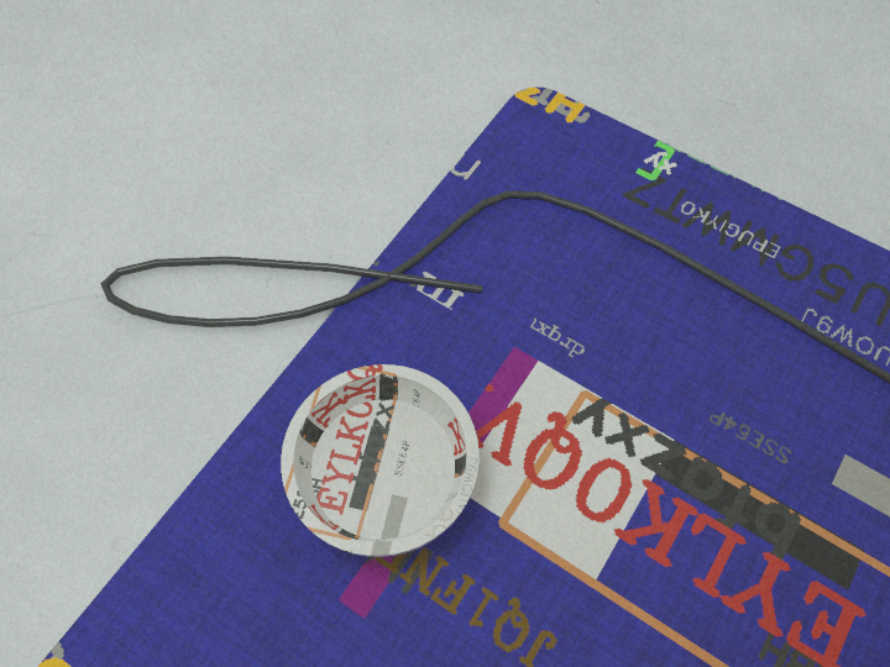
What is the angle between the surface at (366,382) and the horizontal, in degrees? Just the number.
79
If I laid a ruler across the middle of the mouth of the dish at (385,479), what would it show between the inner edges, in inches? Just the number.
2
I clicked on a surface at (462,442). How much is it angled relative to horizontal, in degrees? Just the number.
73
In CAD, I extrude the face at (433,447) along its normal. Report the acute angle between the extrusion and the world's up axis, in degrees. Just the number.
0
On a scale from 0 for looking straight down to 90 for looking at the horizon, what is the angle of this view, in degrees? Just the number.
27
